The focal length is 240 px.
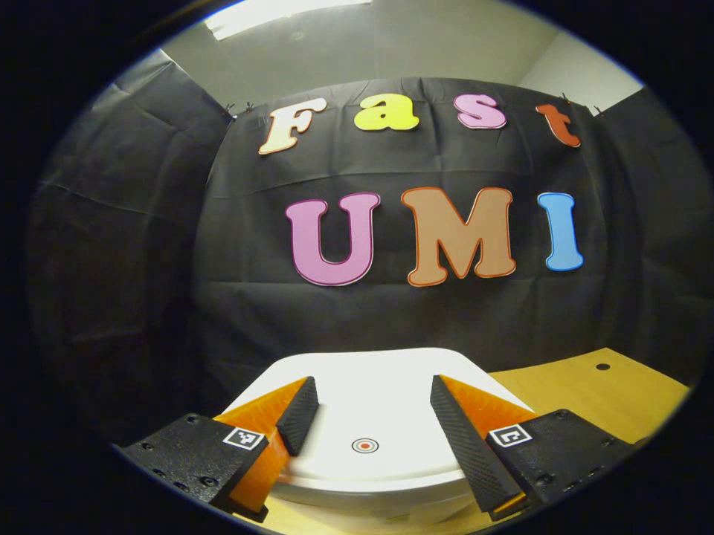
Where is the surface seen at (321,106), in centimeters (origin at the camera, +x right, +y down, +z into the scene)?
(-15.8, -73.6, 73.2)

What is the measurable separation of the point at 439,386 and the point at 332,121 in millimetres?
925

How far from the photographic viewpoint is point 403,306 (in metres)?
0.639

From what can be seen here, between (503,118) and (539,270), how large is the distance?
0.620 metres

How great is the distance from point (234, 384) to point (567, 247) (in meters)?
1.303

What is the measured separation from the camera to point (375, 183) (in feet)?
2.143

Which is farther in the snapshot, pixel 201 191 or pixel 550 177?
pixel 201 191

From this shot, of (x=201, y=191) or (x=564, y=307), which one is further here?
(x=201, y=191)

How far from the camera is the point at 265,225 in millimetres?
741

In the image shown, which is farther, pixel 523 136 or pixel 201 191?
pixel 201 191

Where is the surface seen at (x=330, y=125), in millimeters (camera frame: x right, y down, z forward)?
(-107, -591, 712)

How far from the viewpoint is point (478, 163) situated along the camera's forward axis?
0.585m

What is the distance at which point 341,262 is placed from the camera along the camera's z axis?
2.232 ft

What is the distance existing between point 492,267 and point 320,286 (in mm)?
508

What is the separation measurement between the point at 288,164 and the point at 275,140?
0.566 ft

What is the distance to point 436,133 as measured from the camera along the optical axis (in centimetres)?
62.5

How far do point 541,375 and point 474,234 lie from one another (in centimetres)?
51.9

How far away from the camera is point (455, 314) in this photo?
2.011 ft

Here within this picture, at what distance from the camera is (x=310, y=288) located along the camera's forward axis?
70.1cm

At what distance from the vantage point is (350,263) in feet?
2.188

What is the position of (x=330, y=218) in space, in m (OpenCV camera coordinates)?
(-0.080, -0.164, 0.684)
